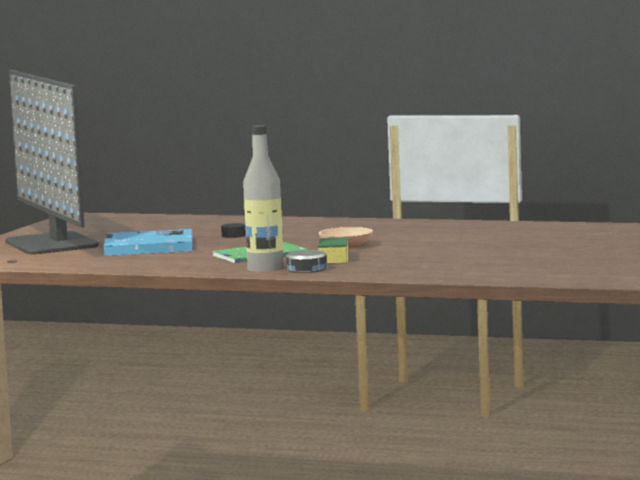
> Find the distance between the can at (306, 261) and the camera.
4.60 m
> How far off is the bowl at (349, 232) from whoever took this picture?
4.96 m
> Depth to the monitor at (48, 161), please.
5.04 m
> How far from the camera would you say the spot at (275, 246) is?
4.64 m
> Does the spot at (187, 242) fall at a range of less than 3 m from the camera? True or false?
False
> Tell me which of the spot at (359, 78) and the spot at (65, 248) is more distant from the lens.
The spot at (359, 78)
